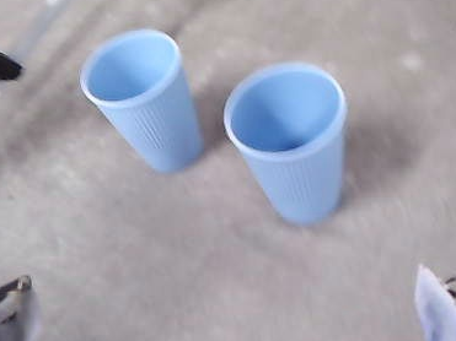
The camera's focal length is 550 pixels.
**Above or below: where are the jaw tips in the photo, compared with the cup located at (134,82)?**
Below

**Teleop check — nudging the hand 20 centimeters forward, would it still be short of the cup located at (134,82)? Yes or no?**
Yes

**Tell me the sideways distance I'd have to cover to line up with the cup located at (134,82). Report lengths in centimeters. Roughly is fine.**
Left by 8 centimeters

